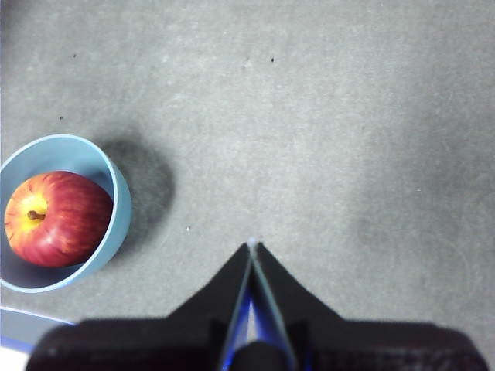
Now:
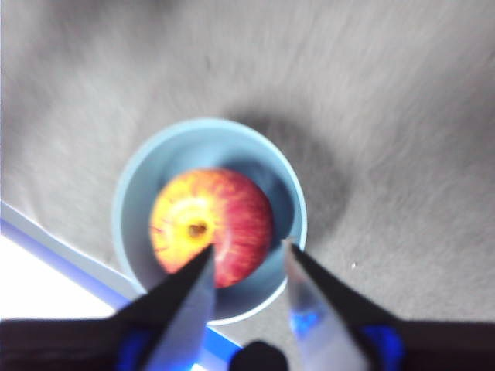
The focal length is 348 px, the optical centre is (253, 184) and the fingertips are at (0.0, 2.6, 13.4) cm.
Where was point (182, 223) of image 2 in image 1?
[23, 213]
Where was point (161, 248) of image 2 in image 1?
[10, 237]
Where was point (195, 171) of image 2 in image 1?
[36, 178]
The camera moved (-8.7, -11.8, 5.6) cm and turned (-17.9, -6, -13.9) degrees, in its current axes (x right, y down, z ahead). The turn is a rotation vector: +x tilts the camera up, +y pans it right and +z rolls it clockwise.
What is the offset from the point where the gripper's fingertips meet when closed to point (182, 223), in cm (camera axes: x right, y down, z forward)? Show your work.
In image 1: (23, 213)
Lens distortion: small
Without the rotation = (23, 213) rotated by (17.9, 6, 13.9) degrees = (76, 53)
Disparity in y = 53 - 223 = -170 px
Pixels from centre = 53 - 184 = -131 px
Depth = (focal length * move down - pixels from centre * move ahead) / disparity = (348 * (-11.8) - (-131) * 5.6) / (-170) = (-4106.4 - (-733.6)) / (-170) = -3372.8 / (-170) = 19.8 cm
Right of the camera = (x - centre x) * depth / focal length = (182 - 253) * 19.8 / 348 = -4.0 cm
Down from the camera = (y - centre y) * depth / focal length = (223 - 184) * 19.8 / 348 = 2.2 cm
Offset = (right, down, depth) - fingertips = (-4.0, 2.2, 19.8) - (0.0, 2.6, 13.4) = (-4.0, -0.4, 6.4) cm
Between the fingers? no
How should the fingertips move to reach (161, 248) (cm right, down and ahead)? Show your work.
In image 1: (10, 237)
Lens distortion: small
Without the rotation = (10, 237) rotated by (17.9, 6, 13.9) degrees = (63, 75)
Disparity in y = 75 - 248 = -173 px
Pixels from centre = 75 - 184 = -109 px
Depth = (focal length * move down - pixels from centre * move ahead) / disparity = (348 * (-11.8) - (-109) * 5.6) / (-173) = (-4106.4 - (-610.4)) / (-173) = -3496 / (-173) = 20.2 cm
Right of the camera = (x - centre x) * depth / focal length = (161 - 253) * 20.2 / 348 = -5.3 cm
Down from the camera = (y - centre y) * depth / focal length = (248 - 184) * 20.2 / 348 = 3.7 cm
Offset = (right, down, depth) - fingertips = (-5.3, 3.7, 20.2) - (0.0, 2.6, 13.4) = (-5.3, 1.1, 6.8) cm
Between the fingers? no
